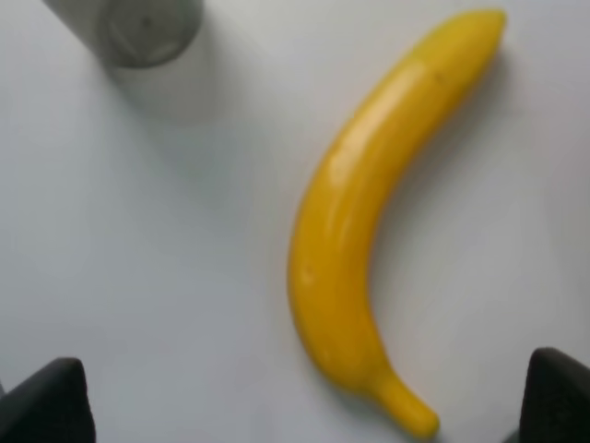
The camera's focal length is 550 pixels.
What's the camera's distance to point column 260, row 231? Answer: Its depth is about 10.5 in.
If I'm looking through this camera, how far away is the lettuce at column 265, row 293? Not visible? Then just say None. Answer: None
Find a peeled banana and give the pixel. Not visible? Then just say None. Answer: None
I want to know how far the banana at column 355, row 232 is from point column 34, row 289. Not visible? Then just say None. Answer: Estimated: 6.0 in.
